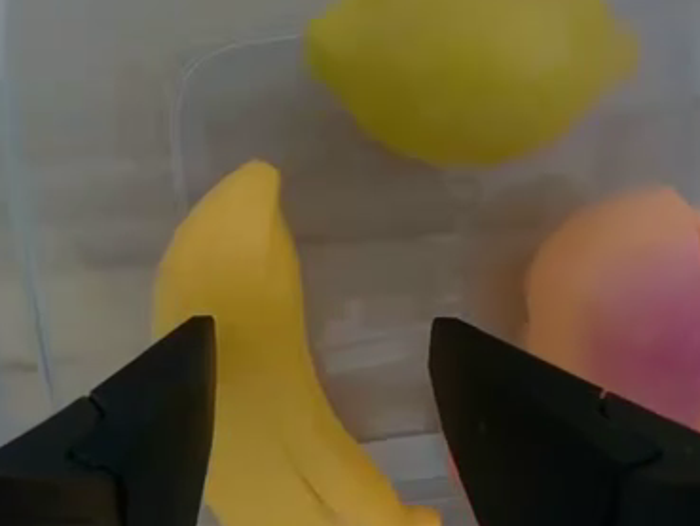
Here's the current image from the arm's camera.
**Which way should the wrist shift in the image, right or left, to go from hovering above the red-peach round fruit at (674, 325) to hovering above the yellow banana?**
Left

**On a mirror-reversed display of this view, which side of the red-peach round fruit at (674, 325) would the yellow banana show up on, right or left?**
Right

